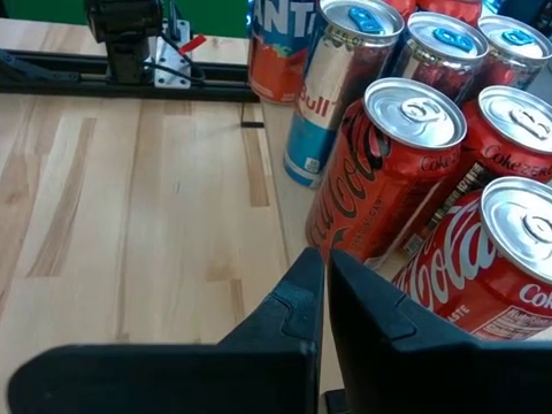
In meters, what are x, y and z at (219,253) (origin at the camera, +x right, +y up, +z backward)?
(-0.062, -0.052, -0.421)

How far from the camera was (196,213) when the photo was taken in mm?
450

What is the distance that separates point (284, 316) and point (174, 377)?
0.034 metres

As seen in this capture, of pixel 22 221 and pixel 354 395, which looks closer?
pixel 354 395

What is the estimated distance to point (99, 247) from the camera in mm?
406

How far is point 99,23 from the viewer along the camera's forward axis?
1.506 ft

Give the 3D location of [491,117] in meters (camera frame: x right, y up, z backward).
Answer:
(0.115, 0.047, -0.190)

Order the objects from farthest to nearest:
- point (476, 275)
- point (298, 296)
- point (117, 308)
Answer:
point (117, 308), point (476, 275), point (298, 296)

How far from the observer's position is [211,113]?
1.836ft

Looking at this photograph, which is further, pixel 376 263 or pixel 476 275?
pixel 376 263

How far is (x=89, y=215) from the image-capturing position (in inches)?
16.85

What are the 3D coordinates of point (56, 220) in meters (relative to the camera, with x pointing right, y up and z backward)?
(-0.238, -0.014, -0.418)

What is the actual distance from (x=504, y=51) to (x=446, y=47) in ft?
0.143

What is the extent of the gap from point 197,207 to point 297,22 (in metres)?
0.251

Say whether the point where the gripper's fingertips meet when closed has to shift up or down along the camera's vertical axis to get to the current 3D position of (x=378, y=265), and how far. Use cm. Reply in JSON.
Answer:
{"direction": "down", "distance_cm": 2.2}

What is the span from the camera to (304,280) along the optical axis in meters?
0.082

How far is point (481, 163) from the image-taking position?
194 mm

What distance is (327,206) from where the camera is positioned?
226 mm

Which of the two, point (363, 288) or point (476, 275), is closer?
point (363, 288)

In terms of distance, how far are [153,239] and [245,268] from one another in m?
0.107

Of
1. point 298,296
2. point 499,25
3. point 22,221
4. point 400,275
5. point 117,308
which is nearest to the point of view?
point 298,296

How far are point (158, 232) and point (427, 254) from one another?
1.064 feet

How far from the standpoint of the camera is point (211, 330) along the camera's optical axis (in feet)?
1.215

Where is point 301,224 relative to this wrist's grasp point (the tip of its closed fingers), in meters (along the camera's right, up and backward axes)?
(0.003, 0.004, -0.171)

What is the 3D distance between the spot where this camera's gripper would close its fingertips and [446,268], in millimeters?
78

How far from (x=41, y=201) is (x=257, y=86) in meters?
0.282

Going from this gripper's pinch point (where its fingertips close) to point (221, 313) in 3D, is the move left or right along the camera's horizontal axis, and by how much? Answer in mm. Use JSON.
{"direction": "left", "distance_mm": 71}
